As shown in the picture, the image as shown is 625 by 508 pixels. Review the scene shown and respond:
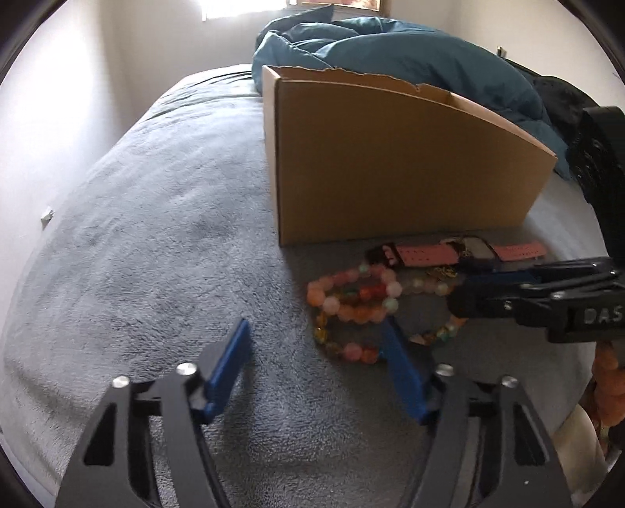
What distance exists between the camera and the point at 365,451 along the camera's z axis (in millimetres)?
85

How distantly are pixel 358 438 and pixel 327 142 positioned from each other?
0.152 meters

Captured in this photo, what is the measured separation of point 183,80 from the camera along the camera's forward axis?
0.785m

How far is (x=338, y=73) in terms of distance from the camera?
259 mm

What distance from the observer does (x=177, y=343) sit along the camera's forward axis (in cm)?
11.5

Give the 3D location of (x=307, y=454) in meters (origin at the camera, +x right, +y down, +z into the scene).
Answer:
(-0.002, 0.092, 0.083)

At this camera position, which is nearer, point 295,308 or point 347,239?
point 295,308

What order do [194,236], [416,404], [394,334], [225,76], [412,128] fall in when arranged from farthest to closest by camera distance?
[225,76]
[194,236]
[412,128]
[394,334]
[416,404]

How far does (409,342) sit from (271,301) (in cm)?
8.2

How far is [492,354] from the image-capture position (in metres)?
0.118

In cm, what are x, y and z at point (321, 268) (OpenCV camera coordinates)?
(0.6, 0.9, 16.2)

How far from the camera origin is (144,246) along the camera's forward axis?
0.165 meters

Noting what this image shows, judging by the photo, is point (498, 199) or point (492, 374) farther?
point (498, 199)

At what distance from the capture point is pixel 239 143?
0.300 meters

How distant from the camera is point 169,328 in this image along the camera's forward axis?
0.121 m

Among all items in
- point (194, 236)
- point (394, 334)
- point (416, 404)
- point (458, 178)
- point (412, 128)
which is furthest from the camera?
point (194, 236)

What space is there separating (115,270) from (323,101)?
18.9 centimetres

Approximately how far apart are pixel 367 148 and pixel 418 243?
3.84 inches

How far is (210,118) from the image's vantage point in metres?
0.412

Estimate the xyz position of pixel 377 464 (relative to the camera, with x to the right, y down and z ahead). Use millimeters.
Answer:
(31, 99, 79)

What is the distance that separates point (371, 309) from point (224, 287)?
91 mm

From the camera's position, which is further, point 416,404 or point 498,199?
point 498,199

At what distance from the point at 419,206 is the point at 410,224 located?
2.0 cm
